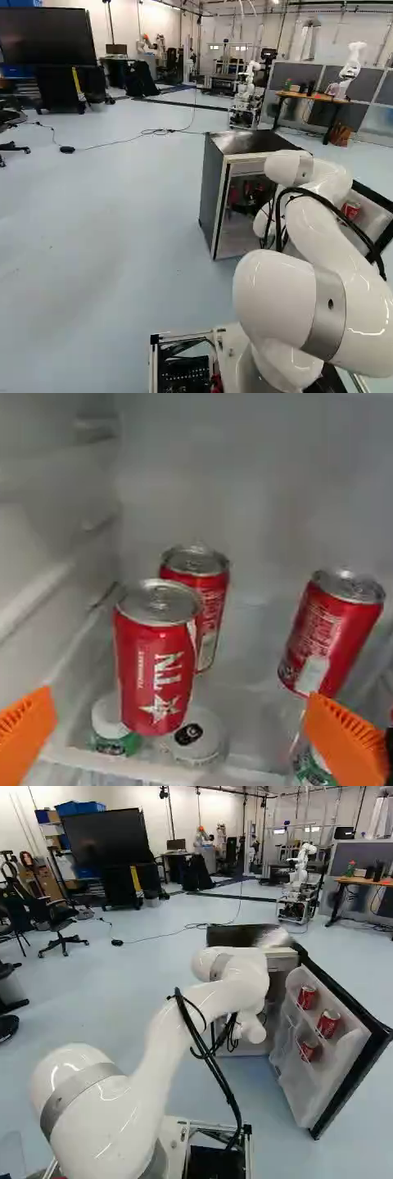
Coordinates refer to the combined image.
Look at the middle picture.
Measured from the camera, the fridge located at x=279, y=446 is 35 centimeters away.
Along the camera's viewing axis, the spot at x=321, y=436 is 34 centimeters out.
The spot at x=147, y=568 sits 42 centimeters from the camera.
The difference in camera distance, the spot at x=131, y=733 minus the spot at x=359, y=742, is 14 centimeters.
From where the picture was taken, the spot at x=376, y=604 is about 23 centimeters away.
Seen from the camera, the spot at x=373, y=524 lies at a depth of 37 centimeters.
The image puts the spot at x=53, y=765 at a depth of 29 centimeters.
